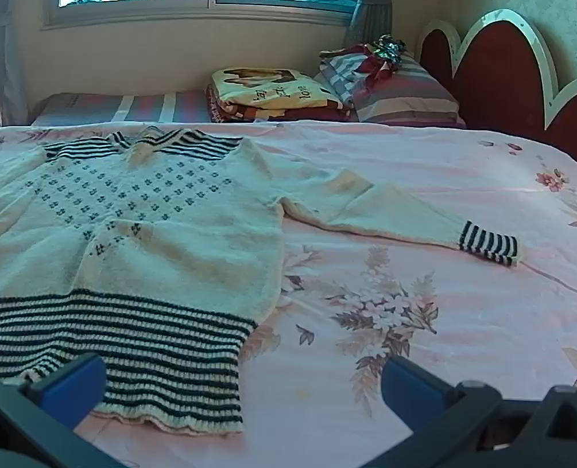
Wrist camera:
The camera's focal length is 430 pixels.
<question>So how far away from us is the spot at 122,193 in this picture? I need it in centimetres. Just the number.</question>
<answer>52.5</answer>
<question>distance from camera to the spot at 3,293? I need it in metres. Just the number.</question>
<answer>0.342</answer>
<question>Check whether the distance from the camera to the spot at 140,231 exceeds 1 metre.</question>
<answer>No.</answer>
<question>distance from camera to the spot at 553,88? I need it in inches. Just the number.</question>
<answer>51.7</answer>
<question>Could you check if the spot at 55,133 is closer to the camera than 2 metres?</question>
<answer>Yes.</answer>
